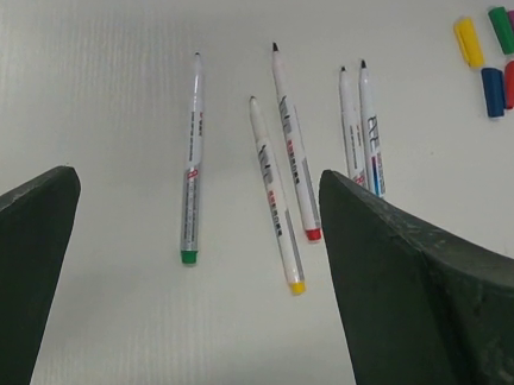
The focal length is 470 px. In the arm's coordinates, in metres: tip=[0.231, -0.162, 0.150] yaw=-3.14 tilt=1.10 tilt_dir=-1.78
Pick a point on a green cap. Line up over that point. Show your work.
Green cap: at (497, 14)
Where the gripper would land: (131, 196)
Offset right in the image ≈ 0.304 m
Offset up in the image ≈ 0.158 m
Image right, in the arm's axes = (cos(yaw), sin(yaw)) = (cos(-3.14), sin(-3.14)) = (-1.000, -0.002)
Image up, in the arm's axes = (-sin(yaw), cos(yaw)) = (0.002, -1.000)
Move = offset right × image right + offset up × image up = 0.304 × (-1.000, -0.002) + 0.158 × (0.002, -1.000) = (-0.304, -0.159) m
New position = tip + move = (0.231, -0.162) + (-0.304, -0.159) = (-0.073, -0.321) m
Distance to move = √((-0.304)² + (-0.159)²) = 0.343 m
Lined up before moving (within 0.02 m)? 0.343 ≥ 0.02, so no
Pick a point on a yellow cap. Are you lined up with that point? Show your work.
Yellow cap: at (471, 50)
Where the gripper would land: (131, 196)
Offset right in the image ≈ 0.270 m
Offset up in the image ≈ 0.122 m
Image right, in the arm's axes = (cos(yaw), sin(yaw)) = (cos(-3.14), sin(-3.14)) = (-1.000, -0.002)
Image up, in the arm's axes = (-sin(yaw), cos(yaw)) = (0.002, -1.000)
Move = offset right × image right + offset up × image up = 0.270 × (-1.000, -0.002) + 0.122 × (0.002, -1.000) = (-0.270, -0.123) m
New position = tip + move = (0.231, -0.162) + (-0.270, -0.123) = (-0.039, -0.285) m
Distance to move = √((-0.270)² + (-0.123)²) = 0.297 m
Lined up (within 0.02 m)? 0.297 ≥ 0.02, so no
